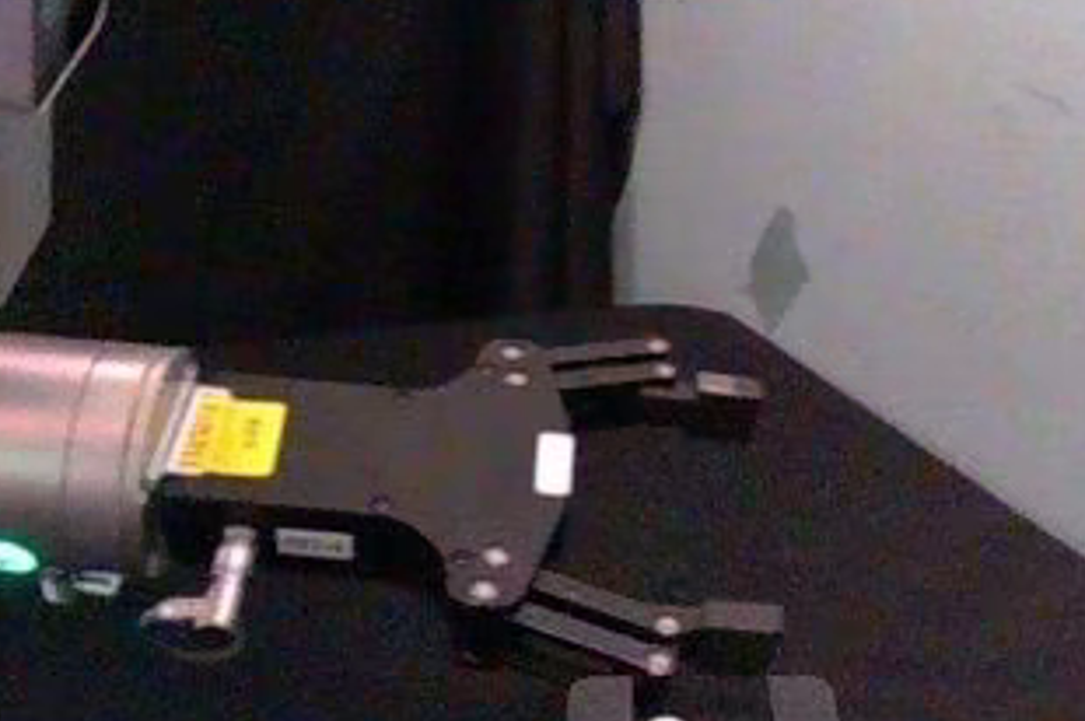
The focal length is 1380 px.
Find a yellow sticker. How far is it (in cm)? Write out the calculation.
Position in the image: (243, 442)
Endpoints: (187, 428), (283, 449)
Size in the image = √((283 − 187)² + (449 − 428)²) = 98 px
Physical size ≈ 2.4 cm
Depth = focal length × physical size ÷ size in the image = 1380 × 2.4 ÷ 98 = 33.8 cm
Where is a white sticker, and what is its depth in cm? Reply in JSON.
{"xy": [547, 460], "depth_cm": 33.9}
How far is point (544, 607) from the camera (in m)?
0.313
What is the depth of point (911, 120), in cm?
67.5
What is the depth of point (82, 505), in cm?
31.9
